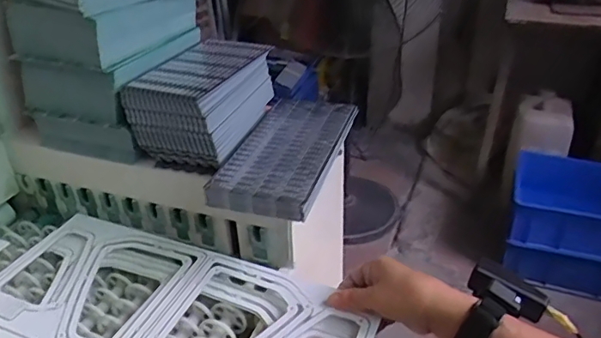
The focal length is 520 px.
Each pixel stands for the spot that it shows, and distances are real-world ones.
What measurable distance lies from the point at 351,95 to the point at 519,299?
8.195 feet

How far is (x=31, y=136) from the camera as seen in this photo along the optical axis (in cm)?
68.7

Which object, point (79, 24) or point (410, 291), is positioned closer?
point (410, 291)

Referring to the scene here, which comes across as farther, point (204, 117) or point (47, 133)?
point (47, 133)

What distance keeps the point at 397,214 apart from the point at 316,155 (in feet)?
5.965

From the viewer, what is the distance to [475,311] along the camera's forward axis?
1.531 feet

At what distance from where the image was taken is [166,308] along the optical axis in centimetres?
53.0

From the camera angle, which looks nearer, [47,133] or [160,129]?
[160,129]

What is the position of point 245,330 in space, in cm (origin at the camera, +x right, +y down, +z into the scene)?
(-5.9, 17.3, 55.4)

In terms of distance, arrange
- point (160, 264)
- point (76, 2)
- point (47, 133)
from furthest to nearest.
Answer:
point (47, 133) → point (160, 264) → point (76, 2)

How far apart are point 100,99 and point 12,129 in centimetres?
18.0

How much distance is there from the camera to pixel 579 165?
1.893m

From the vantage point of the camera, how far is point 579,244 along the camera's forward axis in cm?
172.2

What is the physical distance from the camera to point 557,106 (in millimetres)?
2209

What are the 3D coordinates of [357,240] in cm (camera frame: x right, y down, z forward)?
(23.6, 29.6, 214.6)

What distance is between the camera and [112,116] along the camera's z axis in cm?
59.7

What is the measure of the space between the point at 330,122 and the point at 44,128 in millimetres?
364

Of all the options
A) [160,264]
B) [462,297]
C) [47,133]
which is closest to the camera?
[462,297]

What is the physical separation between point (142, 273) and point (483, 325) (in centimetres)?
37.3

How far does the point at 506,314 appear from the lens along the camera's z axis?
1.523 feet

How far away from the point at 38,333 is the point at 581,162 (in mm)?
1920

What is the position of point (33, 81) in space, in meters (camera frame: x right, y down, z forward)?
(-0.323, -0.106, 0.628)

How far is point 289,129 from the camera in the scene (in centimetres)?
64.0
